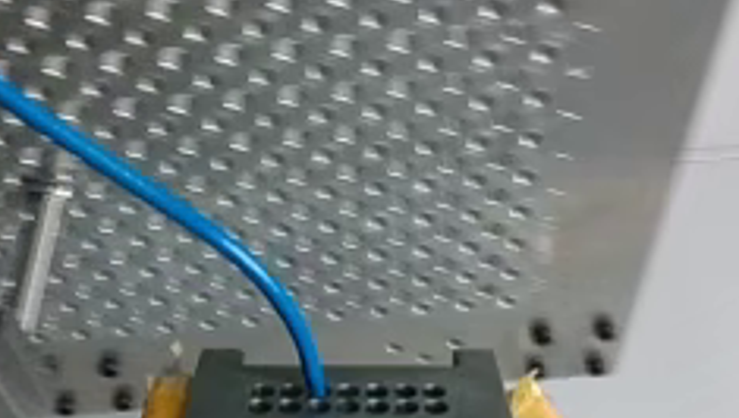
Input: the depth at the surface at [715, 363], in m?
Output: 1.033
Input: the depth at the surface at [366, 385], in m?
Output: 0.122
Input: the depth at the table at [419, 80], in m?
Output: 0.349
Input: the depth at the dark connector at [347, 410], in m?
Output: 0.119
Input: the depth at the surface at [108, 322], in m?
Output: 0.433
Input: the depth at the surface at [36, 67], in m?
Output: 0.333
